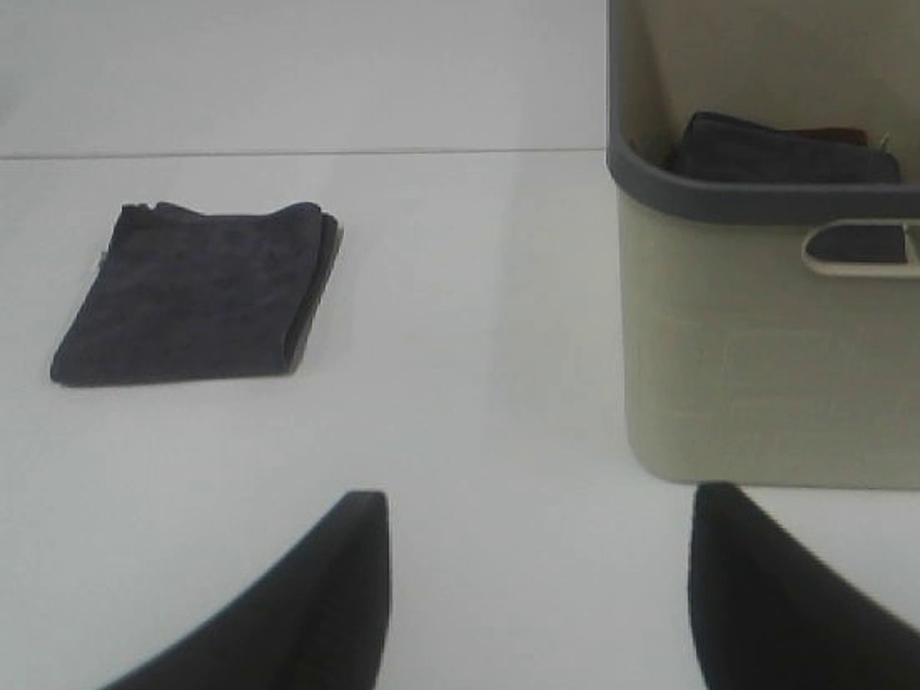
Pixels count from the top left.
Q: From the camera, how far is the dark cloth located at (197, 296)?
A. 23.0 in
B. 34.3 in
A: A
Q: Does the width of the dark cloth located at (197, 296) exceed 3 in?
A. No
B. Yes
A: B
